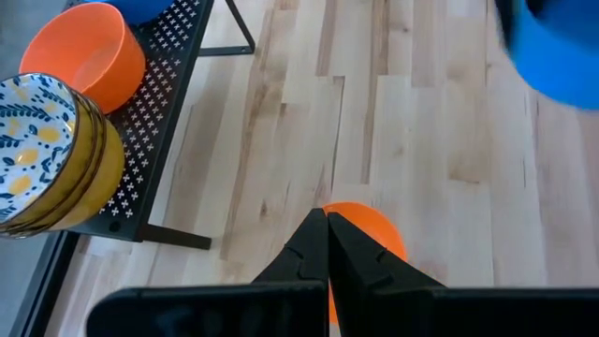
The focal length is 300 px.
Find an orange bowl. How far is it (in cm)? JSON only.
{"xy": [84, 50], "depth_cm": 33.1}
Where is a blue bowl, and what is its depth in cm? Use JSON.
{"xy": [136, 13], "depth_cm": 32.4}
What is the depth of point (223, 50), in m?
0.484
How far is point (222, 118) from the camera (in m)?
0.444
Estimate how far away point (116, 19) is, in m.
0.295
